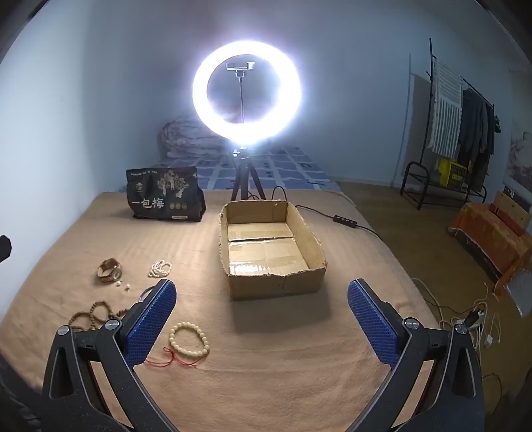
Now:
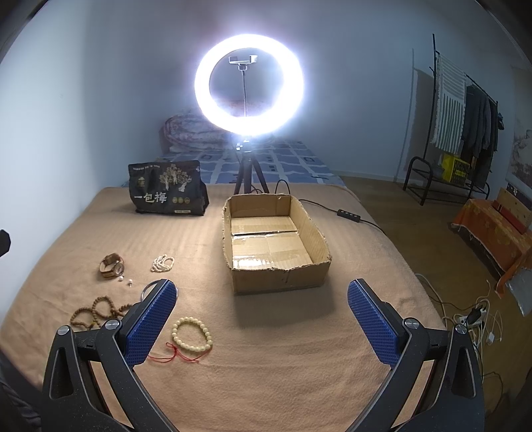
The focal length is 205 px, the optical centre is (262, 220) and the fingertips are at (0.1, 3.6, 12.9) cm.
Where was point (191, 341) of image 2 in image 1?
[189, 346]
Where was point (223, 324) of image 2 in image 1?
[220, 329]
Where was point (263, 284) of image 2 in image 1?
[259, 290]
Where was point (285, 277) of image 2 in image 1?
[281, 283]
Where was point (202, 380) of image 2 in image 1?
[199, 384]
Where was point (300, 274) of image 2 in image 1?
[296, 280]
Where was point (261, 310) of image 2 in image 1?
[258, 315]
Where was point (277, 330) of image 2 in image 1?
[274, 335]
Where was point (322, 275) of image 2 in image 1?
[317, 281]
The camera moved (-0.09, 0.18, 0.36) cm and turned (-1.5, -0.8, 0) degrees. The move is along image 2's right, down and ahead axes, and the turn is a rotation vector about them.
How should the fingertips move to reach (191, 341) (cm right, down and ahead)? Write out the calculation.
Match in image 1: (189, 346)
Lens distortion: too large to triangulate
Estimated depth ≈ 24.6 cm
Right of the camera ≈ -10.1 cm
Down from the camera ≈ 17.4 cm
Offset = (right, down, depth) - fingertips = (-10.1, 17.4, 24.6) - (0.1, 3.6, 12.9) = (-10.2, 13.8, 11.7) cm
Between the fingers? no
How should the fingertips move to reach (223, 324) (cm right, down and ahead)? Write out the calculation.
Match in image 1: (220, 329)
Lens distortion: too large to triangulate
Estimated depth ≈ 27.7 cm
Right of the camera ≈ -5.7 cm
Down from the camera ≈ 15.6 cm
Offset = (right, down, depth) - fingertips = (-5.7, 15.6, 27.7) - (0.1, 3.6, 12.9) = (-5.8, 12.0, 14.8) cm
Between the fingers? no
